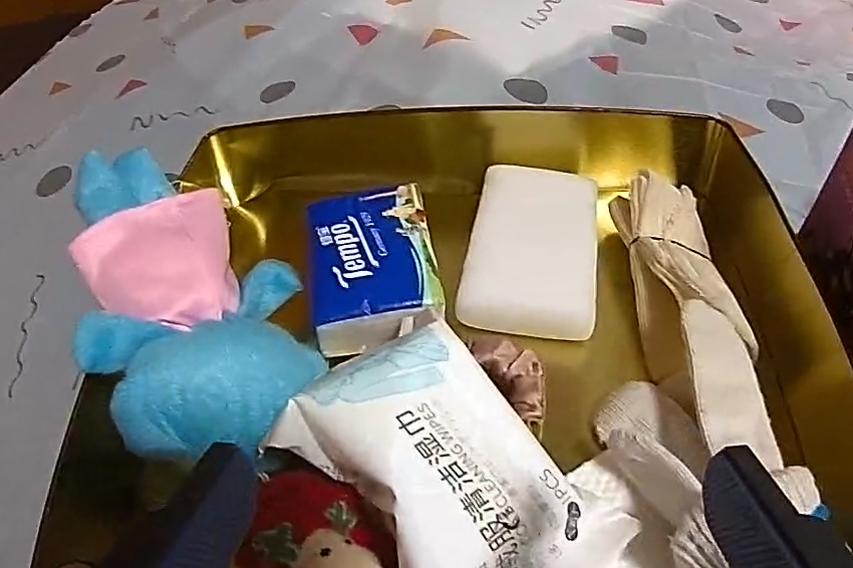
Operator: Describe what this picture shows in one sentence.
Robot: A dark two-jawed gripper reaches over a shiny gold tray holding a blue plush toy, a Tempo tissue pack, a white block, a packet of cleaning wipes and some off-white fabric items, on a patterned tablecloth.
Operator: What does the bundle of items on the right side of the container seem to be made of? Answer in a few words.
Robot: Knitted or woven fabric
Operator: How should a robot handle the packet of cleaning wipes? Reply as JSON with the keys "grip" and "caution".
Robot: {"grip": "pinch the soft packet gently across its sides", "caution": "avoid squeezing hard or tearing the wrapper, and lift slowly since it lies against other items"}
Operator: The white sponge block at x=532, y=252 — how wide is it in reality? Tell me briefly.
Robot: Approximately 57 millimeters.
